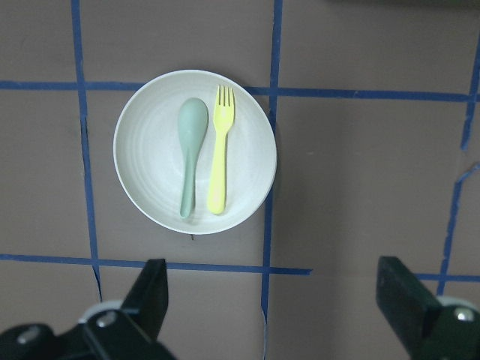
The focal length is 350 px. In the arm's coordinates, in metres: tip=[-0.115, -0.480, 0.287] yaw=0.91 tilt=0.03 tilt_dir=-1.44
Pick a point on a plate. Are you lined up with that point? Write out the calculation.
Plate: pixel (147, 153)
Spot straight below the gripper: (265, 158)
Offset right in the image ≈ -0.147 m
Offset up in the image ≈ 0.008 m
Image right, in the arm's axes = (cos(yaw), sin(yaw)) = (cos(0.91), sin(0.91)) = (0.614, 0.790)
Image up, in the arm's axes = (-sin(yaw), cos(yaw)) = (-0.790, 0.614)
Move = offset right * image right + offset up * image up = -0.147 * (0.614, 0.790) + 0.008 * (-0.790, 0.614) = (-0.097, -0.111) m
New position = tip + move = (-0.115, -0.480) + (-0.097, -0.111) = (-0.212, -0.591) m
Distance to move = sqrt((-0.097)^2 + (-0.111)^2) = 0.147 m
Lined up (within 0.02 m)? 0.147 >= 0.02, so no
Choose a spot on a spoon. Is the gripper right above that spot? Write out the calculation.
Spoon: pixel (193, 112)
Spot straight below the gripper: (265, 158)
Offset right in the image ≈ -0.085 m
Offset up in the image ≈ 0.058 m
Image right, in the arm's axes = (cos(yaw), sin(yaw)) = (cos(0.91), sin(0.91)) = (0.614, 0.790)
Image up, in the arm's axes = (-sin(yaw), cos(yaw)) = (-0.790, 0.614)
Move = offset right * image right + offset up * image up = -0.085 * (0.614, 0.790) + 0.058 * (-0.790, 0.614) = (-0.098, -0.032) m
New position = tip + move = (-0.115, -0.480) + (-0.098, -0.032) = (-0.213, -0.512) m
Distance to move = sqrt((-0.098)^2 + (-0.032)^2) = 0.103 m
Lined up (within 0.02 m)? 0.103 >= 0.02, so no
